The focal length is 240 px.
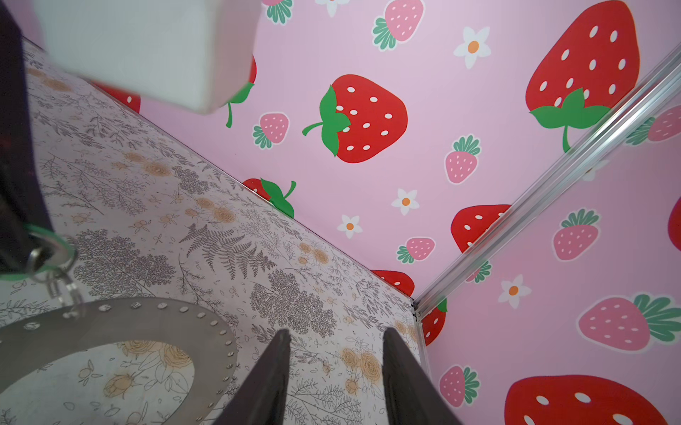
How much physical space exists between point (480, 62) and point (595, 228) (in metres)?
0.327

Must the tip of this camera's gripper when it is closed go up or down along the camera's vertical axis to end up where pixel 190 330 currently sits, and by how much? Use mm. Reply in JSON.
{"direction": "down", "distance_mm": 91}

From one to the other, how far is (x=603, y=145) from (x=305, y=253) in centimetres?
59.4

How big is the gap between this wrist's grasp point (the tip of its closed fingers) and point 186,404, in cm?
25.0

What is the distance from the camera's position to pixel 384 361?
0.294 ft

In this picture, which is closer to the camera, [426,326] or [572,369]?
[572,369]

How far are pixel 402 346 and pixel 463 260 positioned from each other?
576mm

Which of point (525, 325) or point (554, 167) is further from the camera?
point (554, 167)

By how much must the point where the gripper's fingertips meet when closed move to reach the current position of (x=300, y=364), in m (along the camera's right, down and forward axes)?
(-0.048, 0.156, 0.238)

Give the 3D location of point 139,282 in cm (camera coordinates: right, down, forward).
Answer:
(-24.6, 8.8, 29.6)

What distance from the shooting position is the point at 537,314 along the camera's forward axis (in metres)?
0.391

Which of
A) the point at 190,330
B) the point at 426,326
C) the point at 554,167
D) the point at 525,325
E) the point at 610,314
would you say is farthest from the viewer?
the point at 426,326

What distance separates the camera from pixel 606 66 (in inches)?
16.31

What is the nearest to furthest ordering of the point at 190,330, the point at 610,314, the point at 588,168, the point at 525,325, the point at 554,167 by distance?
the point at 190,330 → the point at 610,314 → the point at 525,325 → the point at 588,168 → the point at 554,167

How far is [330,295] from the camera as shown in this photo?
0.464 metres

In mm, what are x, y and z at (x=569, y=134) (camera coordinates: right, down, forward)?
(451, -132, 460)

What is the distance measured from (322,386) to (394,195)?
1.251 ft

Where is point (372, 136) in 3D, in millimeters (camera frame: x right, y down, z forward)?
(80, -143, 522)

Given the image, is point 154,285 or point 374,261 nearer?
point 154,285

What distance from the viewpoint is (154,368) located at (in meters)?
0.245

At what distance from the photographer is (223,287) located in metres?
0.353

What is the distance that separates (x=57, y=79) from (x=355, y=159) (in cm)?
62.7

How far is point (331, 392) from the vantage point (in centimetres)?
32.9

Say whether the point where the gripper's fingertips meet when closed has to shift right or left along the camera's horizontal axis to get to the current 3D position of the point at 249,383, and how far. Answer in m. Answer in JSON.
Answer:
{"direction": "left", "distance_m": 0.023}

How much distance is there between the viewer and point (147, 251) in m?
0.329

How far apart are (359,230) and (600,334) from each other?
0.425 metres

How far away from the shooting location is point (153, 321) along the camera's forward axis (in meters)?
0.274
